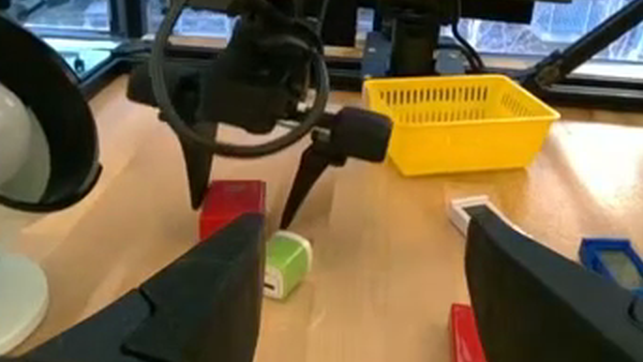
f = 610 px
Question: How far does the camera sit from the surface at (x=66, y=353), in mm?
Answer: 59 millimetres

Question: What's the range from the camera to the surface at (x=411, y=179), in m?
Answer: 0.547 metres

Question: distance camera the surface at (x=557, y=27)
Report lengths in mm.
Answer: 3418 millimetres

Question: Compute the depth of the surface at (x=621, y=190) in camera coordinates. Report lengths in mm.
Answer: 543 millimetres

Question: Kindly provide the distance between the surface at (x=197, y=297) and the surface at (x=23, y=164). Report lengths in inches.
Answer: 11.4 inches

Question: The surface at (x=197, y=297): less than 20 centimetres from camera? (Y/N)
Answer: Y

